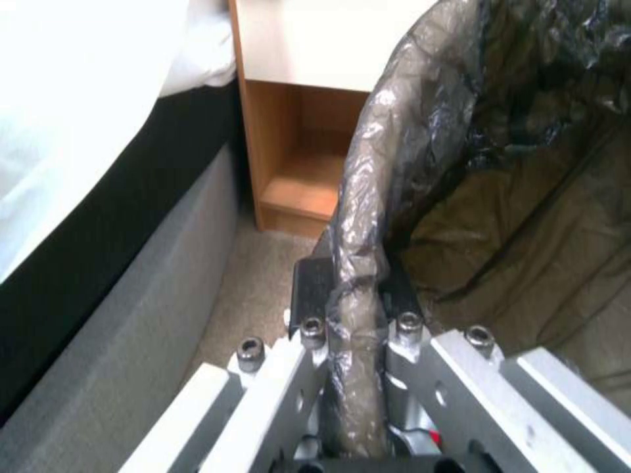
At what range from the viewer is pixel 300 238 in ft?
2.300

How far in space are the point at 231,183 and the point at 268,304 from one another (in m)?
0.180

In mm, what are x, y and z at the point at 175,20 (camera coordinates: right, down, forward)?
(-114, -137, 263)

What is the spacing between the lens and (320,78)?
528mm

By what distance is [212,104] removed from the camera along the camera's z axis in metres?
0.534

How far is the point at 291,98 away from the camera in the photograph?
814mm

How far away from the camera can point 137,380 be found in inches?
15.56

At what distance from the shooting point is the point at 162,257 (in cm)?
42.0

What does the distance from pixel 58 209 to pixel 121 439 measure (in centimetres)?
26.0

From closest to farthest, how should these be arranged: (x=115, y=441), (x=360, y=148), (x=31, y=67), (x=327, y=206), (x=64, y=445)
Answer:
(x=360, y=148), (x=31, y=67), (x=64, y=445), (x=115, y=441), (x=327, y=206)

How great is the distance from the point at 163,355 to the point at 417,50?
431 mm

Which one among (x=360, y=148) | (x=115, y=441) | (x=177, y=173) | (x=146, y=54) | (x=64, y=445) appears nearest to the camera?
(x=360, y=148)

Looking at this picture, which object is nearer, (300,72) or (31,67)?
(31,67)

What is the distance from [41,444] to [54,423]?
0.047ft

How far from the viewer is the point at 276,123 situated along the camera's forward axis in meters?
0.746

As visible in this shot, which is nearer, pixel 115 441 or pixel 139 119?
pixel 139 119

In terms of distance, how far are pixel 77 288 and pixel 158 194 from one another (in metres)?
0.138

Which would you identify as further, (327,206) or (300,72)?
(327,206)

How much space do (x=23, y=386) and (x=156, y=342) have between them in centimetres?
14.5

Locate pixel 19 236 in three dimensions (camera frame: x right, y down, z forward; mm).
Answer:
(-188, -2, 203)

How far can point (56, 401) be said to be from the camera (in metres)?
0.302

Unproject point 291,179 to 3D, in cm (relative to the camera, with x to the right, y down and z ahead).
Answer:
(-5.3, -11.0, 77.7)

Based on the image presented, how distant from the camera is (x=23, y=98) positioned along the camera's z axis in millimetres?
190
